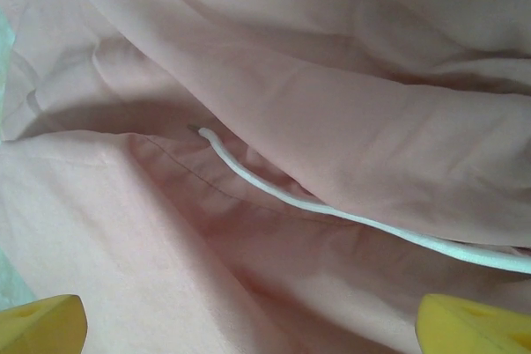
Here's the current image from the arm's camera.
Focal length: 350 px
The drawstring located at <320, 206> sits 7.5 centimetres from the gripper's fingertips.
